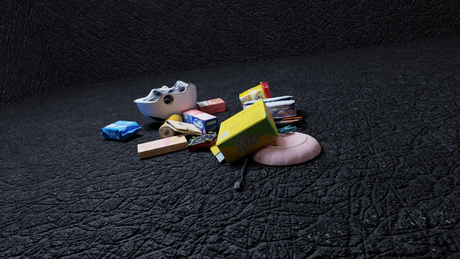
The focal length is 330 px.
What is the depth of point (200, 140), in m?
1.010
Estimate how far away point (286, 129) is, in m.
0.935
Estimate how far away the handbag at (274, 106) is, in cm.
123.3
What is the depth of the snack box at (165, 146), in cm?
107.3
